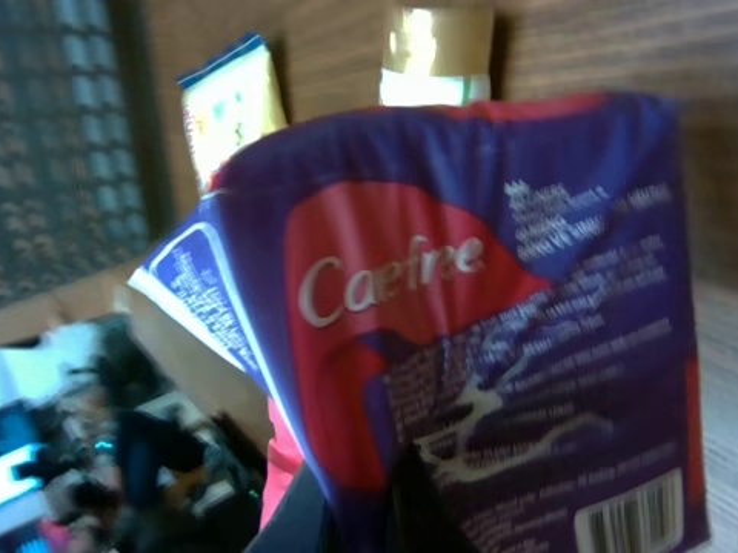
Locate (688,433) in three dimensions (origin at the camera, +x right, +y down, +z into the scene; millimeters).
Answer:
(63, 31, 98)

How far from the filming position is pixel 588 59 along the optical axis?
19.9 cm

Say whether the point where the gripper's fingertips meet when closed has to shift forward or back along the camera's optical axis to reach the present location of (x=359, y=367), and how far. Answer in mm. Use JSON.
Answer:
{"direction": "back", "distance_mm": 24}

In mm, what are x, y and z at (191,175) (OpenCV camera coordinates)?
(-188, -107, 525)

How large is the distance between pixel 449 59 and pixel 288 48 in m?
0.176

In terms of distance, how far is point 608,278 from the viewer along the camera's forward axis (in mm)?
89

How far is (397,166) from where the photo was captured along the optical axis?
0.241 ft

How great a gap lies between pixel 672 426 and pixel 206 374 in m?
0.633

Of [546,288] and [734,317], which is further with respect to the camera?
[734,317]

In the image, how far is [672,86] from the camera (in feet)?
0.590

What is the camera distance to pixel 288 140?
7.1 cm

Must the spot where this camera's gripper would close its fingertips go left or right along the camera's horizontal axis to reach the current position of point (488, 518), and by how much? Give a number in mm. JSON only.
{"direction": "right", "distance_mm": 21}

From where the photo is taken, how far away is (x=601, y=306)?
8.9 centimetres

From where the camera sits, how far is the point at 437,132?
0.077 metres

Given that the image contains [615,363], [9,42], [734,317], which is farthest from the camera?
[9,42]

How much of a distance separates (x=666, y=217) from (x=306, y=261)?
68 mm

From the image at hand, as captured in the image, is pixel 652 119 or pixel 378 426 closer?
pixel 378 426

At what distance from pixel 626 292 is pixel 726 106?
12.5 centimetres

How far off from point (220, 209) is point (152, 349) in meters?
0.867

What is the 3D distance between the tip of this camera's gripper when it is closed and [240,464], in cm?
53.6

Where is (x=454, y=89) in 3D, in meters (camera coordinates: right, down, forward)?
(0.036, -0.079, 0.212)

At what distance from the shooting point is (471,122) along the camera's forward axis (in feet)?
0.258

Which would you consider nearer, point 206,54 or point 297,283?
point 297,283

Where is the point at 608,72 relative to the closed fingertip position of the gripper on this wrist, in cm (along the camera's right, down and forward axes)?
(9.5, -11.4, 10.0)

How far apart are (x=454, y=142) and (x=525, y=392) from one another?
4.3 centimetres

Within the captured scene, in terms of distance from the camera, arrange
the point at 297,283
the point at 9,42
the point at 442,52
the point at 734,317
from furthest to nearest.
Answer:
the point at 9,42
the point at 442,52
the point at 734,317
the point at 297,283

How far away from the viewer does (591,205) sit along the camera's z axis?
0.086m
